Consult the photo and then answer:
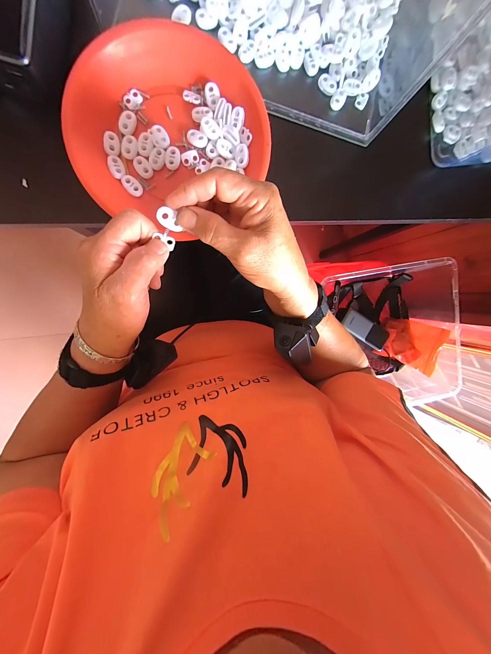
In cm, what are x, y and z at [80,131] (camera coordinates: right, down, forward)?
(-16.0, -19.1, 23.4)

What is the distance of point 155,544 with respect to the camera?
5.97 inches

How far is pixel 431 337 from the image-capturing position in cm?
54.9

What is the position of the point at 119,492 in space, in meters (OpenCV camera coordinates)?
(-0.091, 0.120, 0.174)

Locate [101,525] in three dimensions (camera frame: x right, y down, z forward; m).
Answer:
(-0.095, 0.131, 0.158)

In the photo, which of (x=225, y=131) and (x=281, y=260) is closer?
(x=281, y=260)

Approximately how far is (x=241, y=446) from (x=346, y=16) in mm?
438

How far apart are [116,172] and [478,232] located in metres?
0.727

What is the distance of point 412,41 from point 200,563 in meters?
0.513

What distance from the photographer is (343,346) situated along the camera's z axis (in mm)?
302

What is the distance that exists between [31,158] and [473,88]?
54.6cm

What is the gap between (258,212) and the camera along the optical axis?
0.609 ft

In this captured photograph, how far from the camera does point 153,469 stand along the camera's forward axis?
0.190 m

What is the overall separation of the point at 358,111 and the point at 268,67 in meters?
0.114

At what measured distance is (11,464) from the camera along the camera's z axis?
0.817ft

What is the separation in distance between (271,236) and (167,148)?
0.564 feet

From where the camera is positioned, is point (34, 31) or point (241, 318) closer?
point (34, 31)

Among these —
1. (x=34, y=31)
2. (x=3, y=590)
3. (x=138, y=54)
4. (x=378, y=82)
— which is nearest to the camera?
(x=3, y=590)

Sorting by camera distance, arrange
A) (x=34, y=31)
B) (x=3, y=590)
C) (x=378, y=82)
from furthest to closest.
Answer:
1. (x=378, y=82)
2. (x=34, y=31)
3. (x=3, y=590)

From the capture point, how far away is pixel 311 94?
11.02 inches

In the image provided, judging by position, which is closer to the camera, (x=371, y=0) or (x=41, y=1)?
(x=41, y=1)

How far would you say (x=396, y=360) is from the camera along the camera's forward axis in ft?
2.038

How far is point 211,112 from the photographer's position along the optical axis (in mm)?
256
